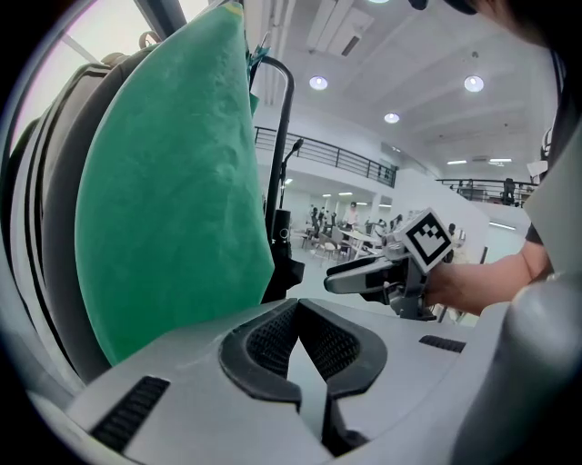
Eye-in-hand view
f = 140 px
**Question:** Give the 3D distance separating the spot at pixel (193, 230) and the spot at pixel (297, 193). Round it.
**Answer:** ~506 cm

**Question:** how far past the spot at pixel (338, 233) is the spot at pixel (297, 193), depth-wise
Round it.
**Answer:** ~165 cm

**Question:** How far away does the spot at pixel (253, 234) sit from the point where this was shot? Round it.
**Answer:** ~9 cm

